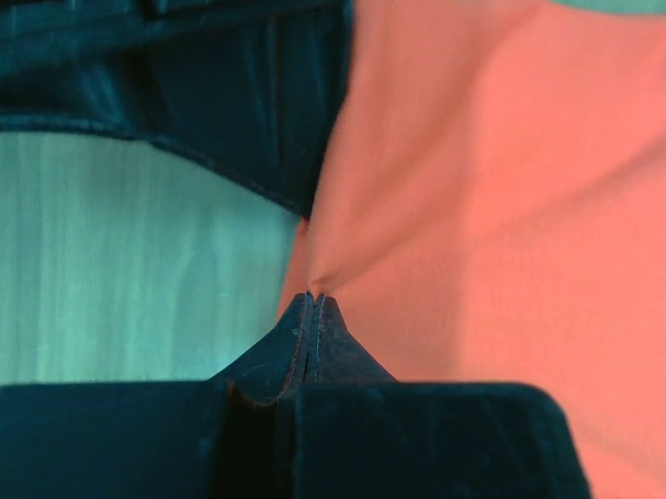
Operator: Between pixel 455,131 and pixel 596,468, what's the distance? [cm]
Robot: 15.0 centimetres.
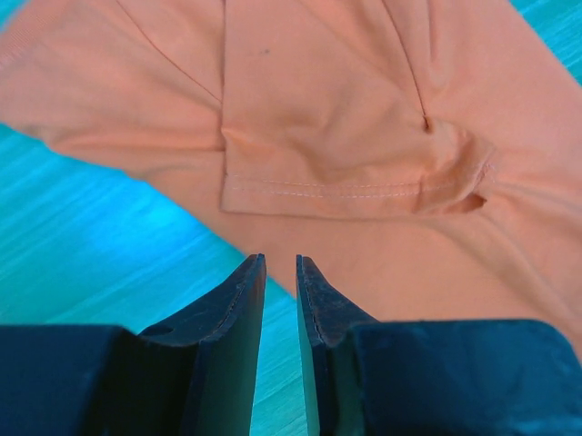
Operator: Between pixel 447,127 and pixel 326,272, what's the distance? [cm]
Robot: 11.2 centimetres.
